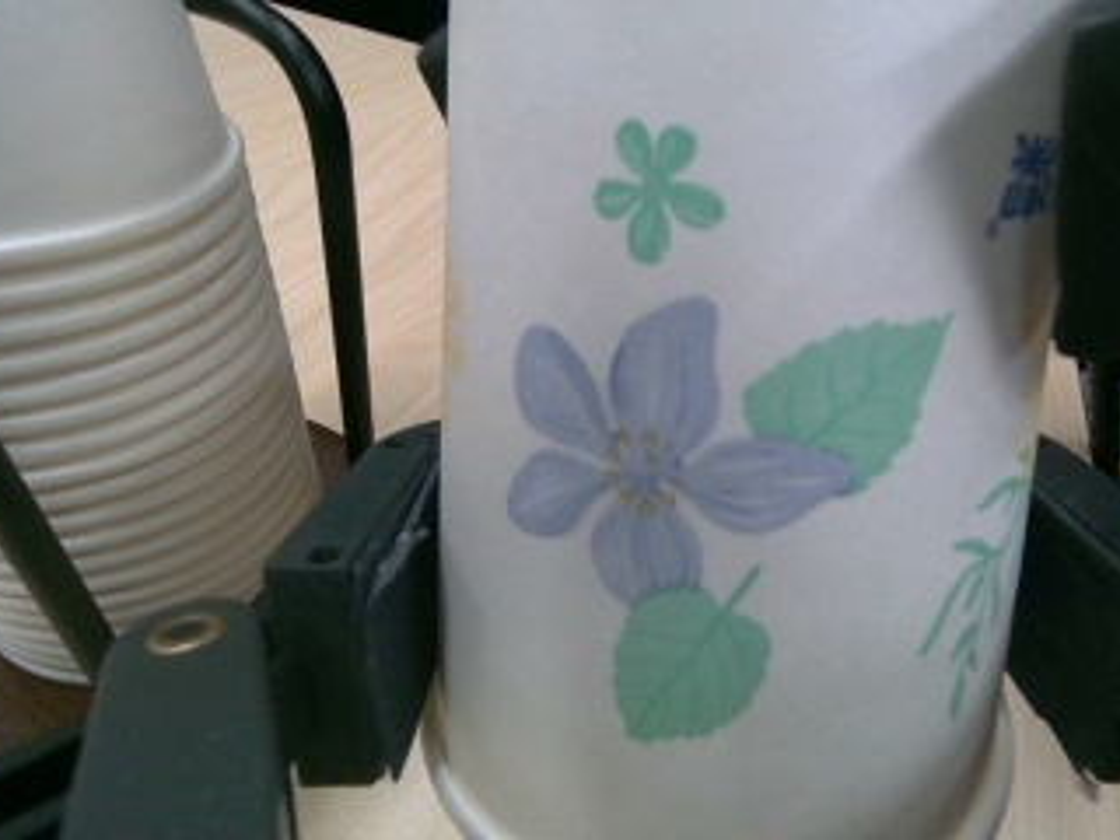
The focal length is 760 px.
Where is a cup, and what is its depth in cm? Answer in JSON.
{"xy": [750, 173], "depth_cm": 4.5}
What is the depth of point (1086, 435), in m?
0.306
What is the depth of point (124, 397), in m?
0.118
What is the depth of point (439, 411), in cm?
25.1
